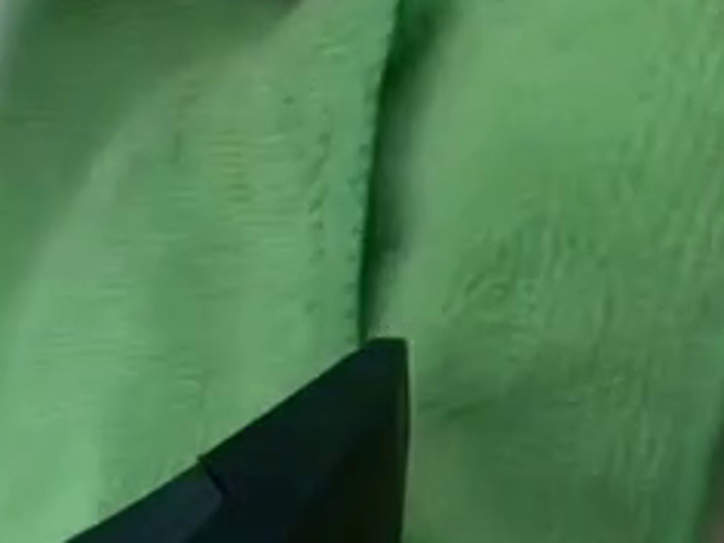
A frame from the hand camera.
Seen from the camera, point (237,26) lies at a depth of 16.7 centimeters.
The estimated depth of point (219,483) from the camera is 7.2 centimeters.
Judging by eye, point (670,197) is 11.2 centimeters from the camera.
Measured from the camera, point (510,489) is 12.2 centimeters away.
Straight-line distance, point (615,354) to point (670,197): 1.9 centimeters.
